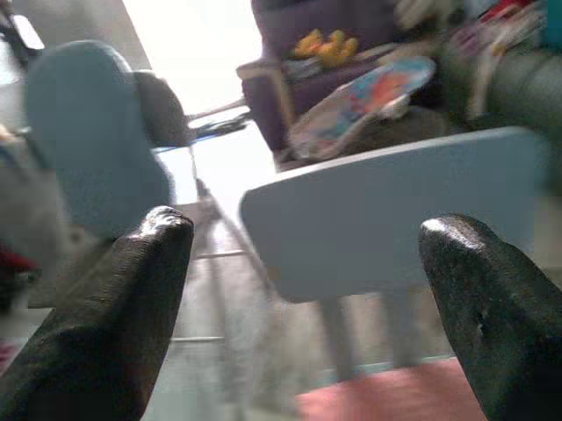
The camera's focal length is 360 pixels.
- spatial distance the surface at 305,268 to the surface at 254,389: 58.2 centimeters
- nearest pick (the surface at 254,389, the surface at 363,249): The surface at 363,249
- the surface at 146,167 → the surface at 418,178 length: 62.5 centimeters
- the surface at 305,268 camera range: 48.1 centimeters
